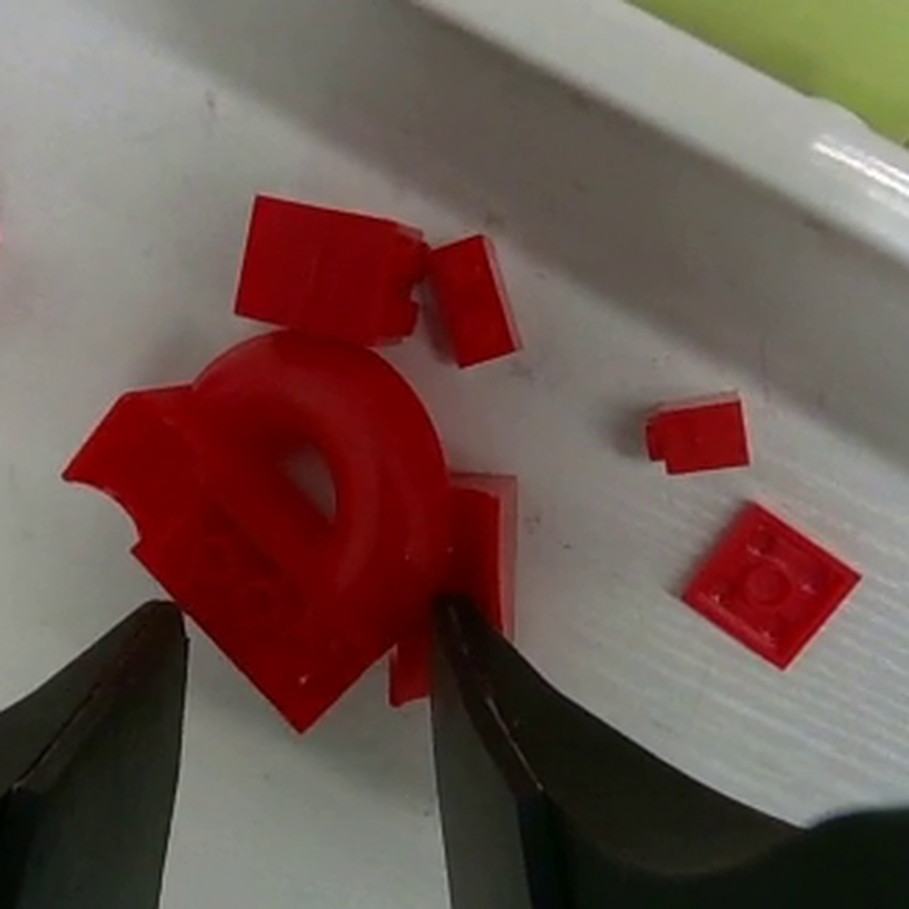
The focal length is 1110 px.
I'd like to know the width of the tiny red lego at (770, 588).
1.7 cm
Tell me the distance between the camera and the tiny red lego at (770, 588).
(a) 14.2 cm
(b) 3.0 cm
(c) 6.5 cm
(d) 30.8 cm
a
